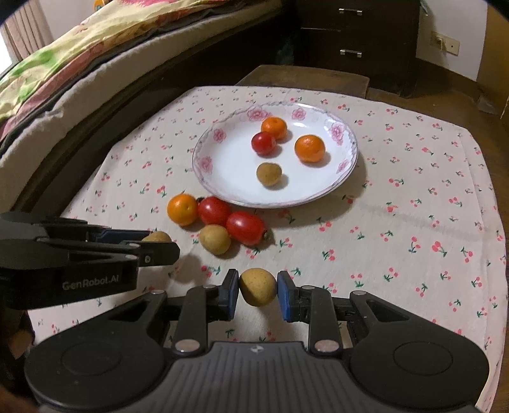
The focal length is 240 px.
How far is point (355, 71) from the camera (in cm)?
81.9
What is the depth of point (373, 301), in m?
0.080
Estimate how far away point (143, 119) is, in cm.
40.0
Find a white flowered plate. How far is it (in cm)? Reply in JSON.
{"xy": [225, 161], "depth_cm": 28.0}
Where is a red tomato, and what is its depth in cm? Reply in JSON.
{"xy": [264, 141], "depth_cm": 26.7}
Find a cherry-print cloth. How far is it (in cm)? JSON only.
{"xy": [410, 231], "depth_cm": 19.9}
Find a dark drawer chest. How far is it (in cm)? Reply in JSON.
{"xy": [368, 37], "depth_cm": 66.1}
